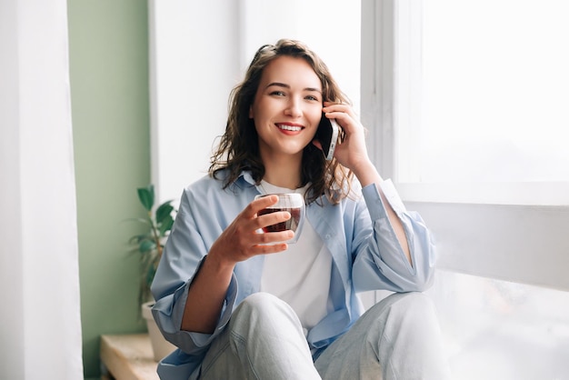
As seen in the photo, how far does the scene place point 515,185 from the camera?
1.54 metres

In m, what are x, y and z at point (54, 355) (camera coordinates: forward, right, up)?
(1.91, -0.65, -0.47)

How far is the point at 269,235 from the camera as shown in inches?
48.8

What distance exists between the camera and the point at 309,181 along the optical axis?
69.0 inches

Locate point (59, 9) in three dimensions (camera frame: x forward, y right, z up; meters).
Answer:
(1.92, -0.64, 0.51)

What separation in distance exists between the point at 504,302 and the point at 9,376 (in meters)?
1.35

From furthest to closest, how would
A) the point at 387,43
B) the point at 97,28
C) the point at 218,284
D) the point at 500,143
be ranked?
the point at 97,28, the point at 387,43, the point at 500,143, the point at 218,284

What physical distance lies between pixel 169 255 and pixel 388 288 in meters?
0.50

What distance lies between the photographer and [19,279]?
1.88 meters

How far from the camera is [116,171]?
119 inches

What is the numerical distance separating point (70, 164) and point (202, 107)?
1.17m

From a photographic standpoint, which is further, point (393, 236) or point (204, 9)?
point (204, 9)

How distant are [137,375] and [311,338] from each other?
0.83 metres

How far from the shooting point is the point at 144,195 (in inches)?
105

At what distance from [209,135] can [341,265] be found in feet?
5.14

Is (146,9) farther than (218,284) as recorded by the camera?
Yes

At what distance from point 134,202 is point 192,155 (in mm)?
332

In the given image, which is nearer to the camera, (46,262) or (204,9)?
(46,262)

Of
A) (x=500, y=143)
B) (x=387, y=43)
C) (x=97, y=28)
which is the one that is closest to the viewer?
(x=500, y=143)

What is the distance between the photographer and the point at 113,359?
104 inches

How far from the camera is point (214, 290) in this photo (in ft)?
4.57

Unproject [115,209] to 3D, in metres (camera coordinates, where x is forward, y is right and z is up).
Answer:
(3.01, -0.75, -0.09)

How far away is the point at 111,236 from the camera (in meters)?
3.00
